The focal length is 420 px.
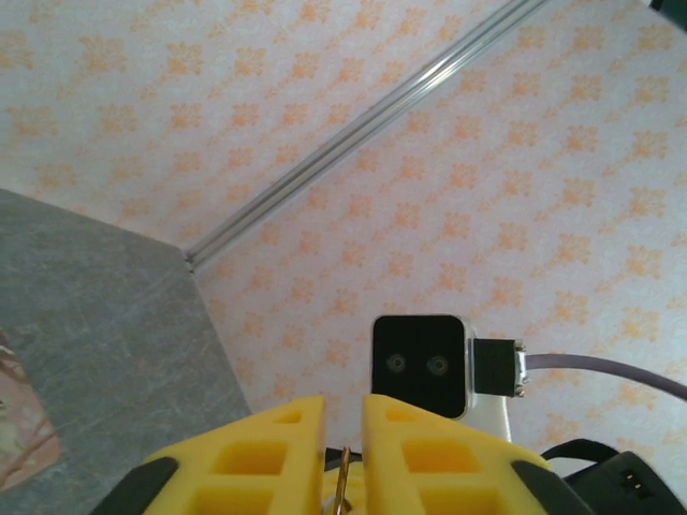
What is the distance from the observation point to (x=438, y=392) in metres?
0.169

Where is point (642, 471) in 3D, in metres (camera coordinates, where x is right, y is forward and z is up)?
(0.142, 0.195, -0.100)

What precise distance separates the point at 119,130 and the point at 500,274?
627 millimetres

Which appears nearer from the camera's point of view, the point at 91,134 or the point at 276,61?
the point at 91,134

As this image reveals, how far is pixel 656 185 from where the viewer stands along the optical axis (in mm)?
655

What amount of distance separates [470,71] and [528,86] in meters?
0.111

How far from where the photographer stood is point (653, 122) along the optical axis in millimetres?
674

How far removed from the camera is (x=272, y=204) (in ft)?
2.840

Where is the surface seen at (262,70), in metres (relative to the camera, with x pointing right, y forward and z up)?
(-0.113, 0.627, 0.281)

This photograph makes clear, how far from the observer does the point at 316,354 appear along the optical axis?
788 millimetres

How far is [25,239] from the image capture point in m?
0.525

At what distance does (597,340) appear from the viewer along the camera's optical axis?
640 mm

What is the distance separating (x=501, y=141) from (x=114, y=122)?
626mm

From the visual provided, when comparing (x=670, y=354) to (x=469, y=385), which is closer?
(x=469, y=385)

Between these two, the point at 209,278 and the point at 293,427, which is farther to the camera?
the point at 209,278

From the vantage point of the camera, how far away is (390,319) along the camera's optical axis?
0.607 feet

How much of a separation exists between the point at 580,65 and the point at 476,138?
0.694 feet
